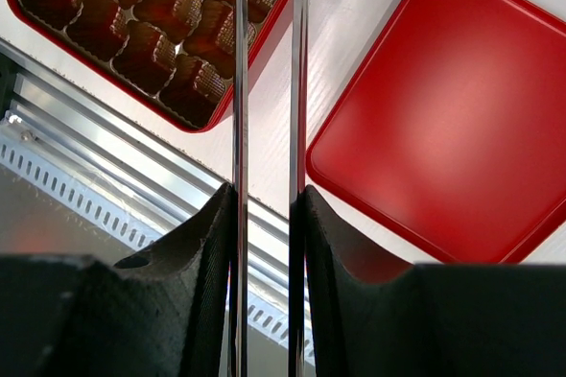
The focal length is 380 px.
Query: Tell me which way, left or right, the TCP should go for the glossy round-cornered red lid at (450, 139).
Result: right
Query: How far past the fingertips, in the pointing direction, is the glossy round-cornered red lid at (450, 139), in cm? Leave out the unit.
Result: 10
